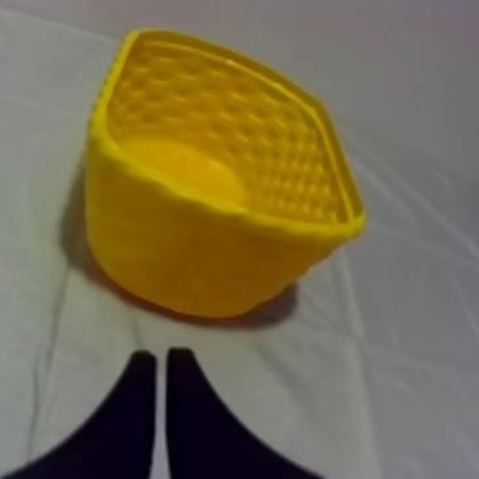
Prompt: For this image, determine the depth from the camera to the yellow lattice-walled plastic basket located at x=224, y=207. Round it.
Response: It's roughly 24 cm from the lens.

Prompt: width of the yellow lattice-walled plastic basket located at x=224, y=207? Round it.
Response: Around 14 cm, I'd say.

